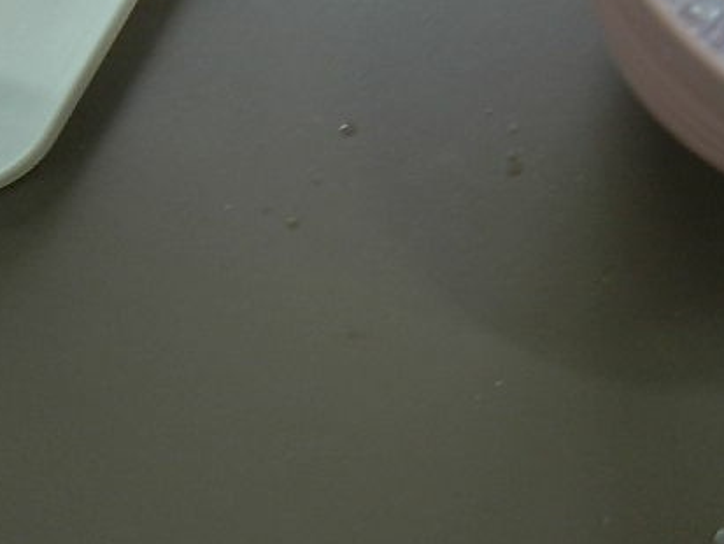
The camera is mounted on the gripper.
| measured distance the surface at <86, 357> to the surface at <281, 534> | 82 millimeters. |
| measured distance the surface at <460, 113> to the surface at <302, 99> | 56 millimeters. |
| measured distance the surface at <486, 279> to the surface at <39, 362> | 143 millimeters. |
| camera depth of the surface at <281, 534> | 240 millimeters. |
